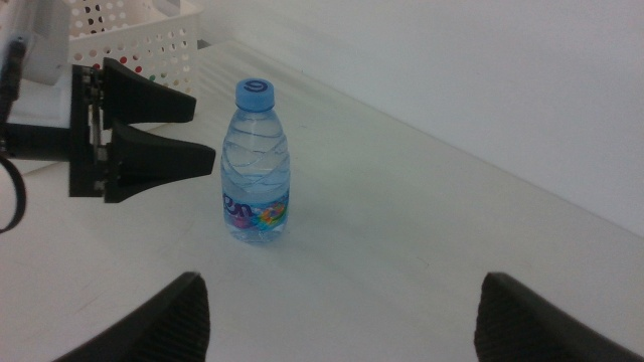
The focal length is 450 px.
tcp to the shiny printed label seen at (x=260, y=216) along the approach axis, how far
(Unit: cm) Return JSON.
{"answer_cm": 28.9}

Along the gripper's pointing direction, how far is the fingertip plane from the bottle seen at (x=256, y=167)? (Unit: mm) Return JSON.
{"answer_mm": 275}

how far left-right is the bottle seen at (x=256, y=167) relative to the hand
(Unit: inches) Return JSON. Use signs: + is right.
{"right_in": -2.5}

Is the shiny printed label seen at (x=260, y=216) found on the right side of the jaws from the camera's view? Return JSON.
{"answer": false}

